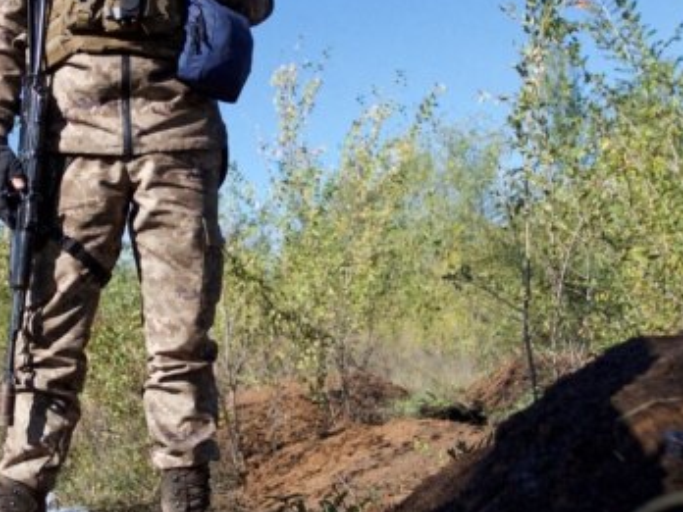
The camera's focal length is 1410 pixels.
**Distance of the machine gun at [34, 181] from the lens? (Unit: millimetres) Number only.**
2869

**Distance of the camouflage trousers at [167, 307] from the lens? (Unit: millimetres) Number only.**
2878

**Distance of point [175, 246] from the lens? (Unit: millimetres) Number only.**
2881

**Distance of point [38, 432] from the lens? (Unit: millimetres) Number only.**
2833

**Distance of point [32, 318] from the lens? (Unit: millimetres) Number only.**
2853

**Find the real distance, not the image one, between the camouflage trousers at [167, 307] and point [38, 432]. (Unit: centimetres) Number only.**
35.6

